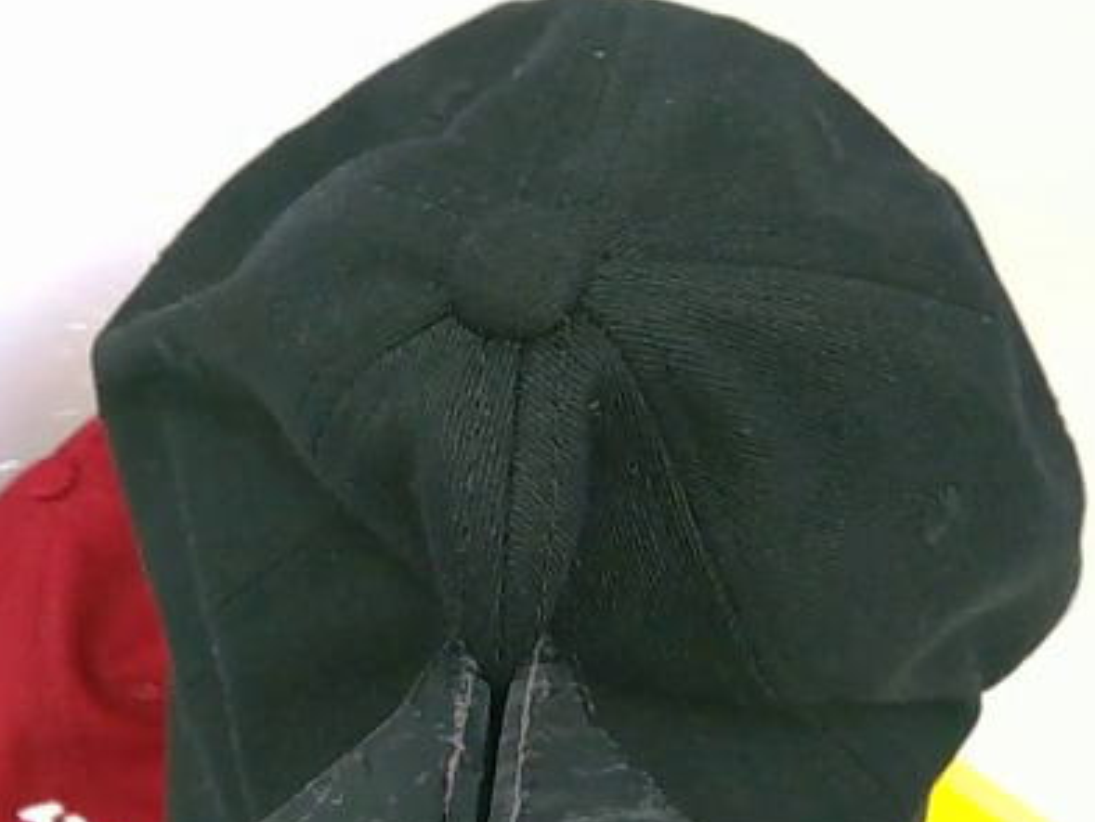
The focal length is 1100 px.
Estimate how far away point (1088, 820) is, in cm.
42.7
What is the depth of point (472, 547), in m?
0.13
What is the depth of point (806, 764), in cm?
14.6
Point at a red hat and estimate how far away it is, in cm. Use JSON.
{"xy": [48, 631], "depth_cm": 33.1}
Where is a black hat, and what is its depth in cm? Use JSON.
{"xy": [592, 344], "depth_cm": 13.5}
